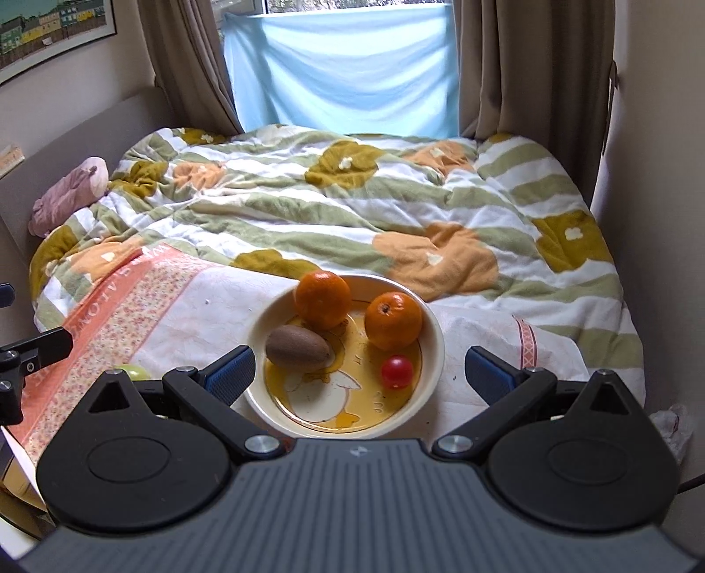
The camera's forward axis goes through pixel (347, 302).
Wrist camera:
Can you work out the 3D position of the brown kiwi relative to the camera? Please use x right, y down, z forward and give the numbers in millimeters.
-58, 74, 302
